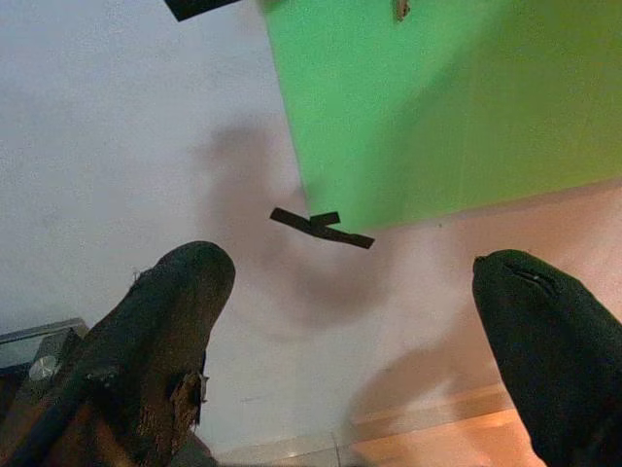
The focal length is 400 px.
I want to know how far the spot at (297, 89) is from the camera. 13.0 inches.
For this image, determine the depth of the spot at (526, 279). 3.1 inches.
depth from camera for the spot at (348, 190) 15.9 inches.
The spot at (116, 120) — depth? 13.0 inches.
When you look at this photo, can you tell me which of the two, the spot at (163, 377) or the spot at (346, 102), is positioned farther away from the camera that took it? The spot at (346, 102).
